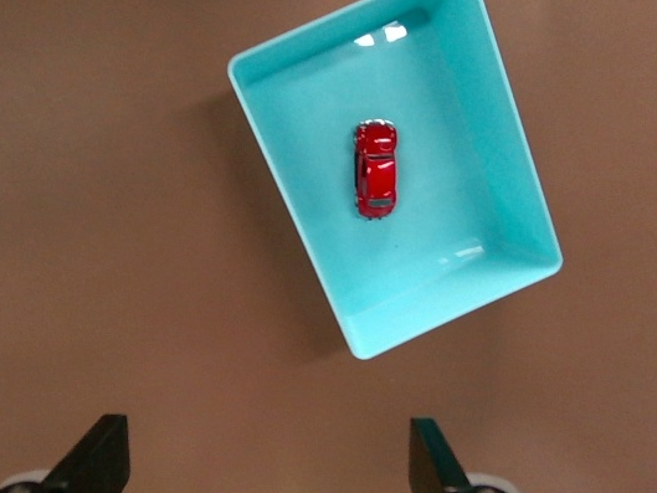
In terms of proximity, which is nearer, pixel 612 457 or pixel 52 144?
pixel 52 144

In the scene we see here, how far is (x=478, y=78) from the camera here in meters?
0.466

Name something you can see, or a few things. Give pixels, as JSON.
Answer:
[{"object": "box", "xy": [276, 128]}]

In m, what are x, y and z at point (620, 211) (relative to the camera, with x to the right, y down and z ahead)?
(0.335, -0.040, 0.566)

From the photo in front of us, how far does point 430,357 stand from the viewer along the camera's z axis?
58.1 centimetres

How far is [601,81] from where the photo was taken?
53.3cm

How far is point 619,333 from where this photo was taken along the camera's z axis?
0.597 m

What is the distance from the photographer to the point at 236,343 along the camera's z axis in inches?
21.56

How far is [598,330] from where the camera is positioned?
23.38 inches

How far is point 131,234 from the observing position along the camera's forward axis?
50.2cm

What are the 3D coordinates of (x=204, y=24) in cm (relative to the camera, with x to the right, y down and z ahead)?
(-12.4, -22.2, 47.6)

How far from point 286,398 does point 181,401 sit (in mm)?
123

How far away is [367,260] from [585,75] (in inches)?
12.16

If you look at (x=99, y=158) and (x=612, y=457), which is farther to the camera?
(x=612, y=457)

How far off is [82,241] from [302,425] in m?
0.331

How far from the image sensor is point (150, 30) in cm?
47.0

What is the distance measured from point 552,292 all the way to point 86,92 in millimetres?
560
